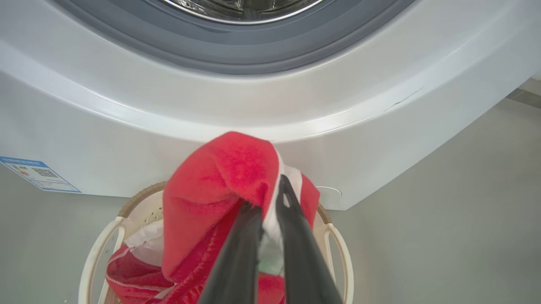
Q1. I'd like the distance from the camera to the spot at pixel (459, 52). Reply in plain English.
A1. Seen from the camera, the spot at pixel (459, 52) lies at a depth of 16.0cm.

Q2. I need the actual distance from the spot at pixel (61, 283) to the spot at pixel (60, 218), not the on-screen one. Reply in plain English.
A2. Going straight from the spot at pixel (61, 283) to the spot at pixel (60, 218) covers 10.8cm.

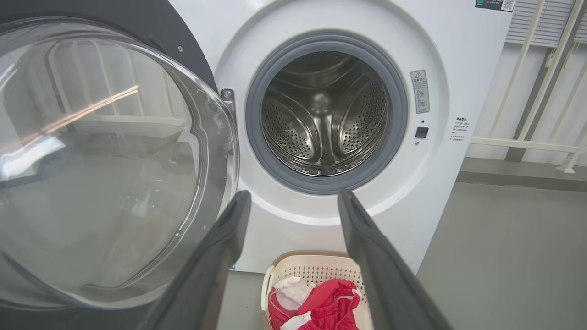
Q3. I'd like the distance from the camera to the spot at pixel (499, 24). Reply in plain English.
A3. Seen from the camera, the spot at pixel (499, 24) lies at a depth of 31.6cm.

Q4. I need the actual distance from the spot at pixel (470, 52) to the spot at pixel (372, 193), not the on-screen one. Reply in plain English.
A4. Going straight from the spot at pixel (470, 52) to the spot at pixel (372, 193) covers 31.1cm.

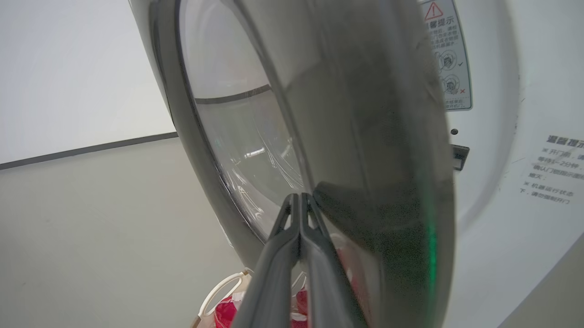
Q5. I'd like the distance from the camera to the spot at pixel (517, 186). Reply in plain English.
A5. Seen from the camera, the spot at pixel (517, 186) lies at a depth of 17.9cm.

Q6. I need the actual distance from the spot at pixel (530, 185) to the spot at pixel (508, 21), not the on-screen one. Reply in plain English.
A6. Going straight from the spot at pixel (530, 185) to the spot at pixel (508, 21) covers 12.4cm.

